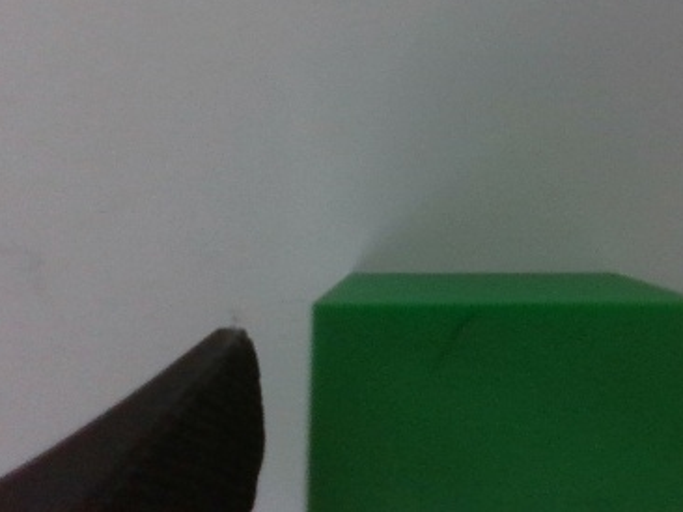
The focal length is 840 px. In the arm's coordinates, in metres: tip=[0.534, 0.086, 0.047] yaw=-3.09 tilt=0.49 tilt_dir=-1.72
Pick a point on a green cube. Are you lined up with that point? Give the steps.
Green cube: at (508, 389)
Spot straight below the gripper: (509, 407)
Error right in the image ≈ -0.002 m
Error up in the image ≈ 0.004 m
Image right, in the arm's axes = (cos(yaw), sin(yaw)) = (cos(-3.09), sin(-3.09)) = (-0.999, -0.052)
Image up, in the arm's axes = (-sin(yaw), cos(yaw)) = (0.052, -0.999)
Move = error right * image right + error up * image up = -0.002 * (-0.999, -0.052) + 0.004 * (0.052, -0.999) = (0.002, -0.004) m
Target = tip + move = (0.534, 0.086) + (0.002, -0.004) = (0.536, 0.082) m
Length of the move = sqrt(0.002^2 + (-0.004)^2) = 0.004 m
Lined up (within 0.02 m)? 0.004 < 0.02, so yes
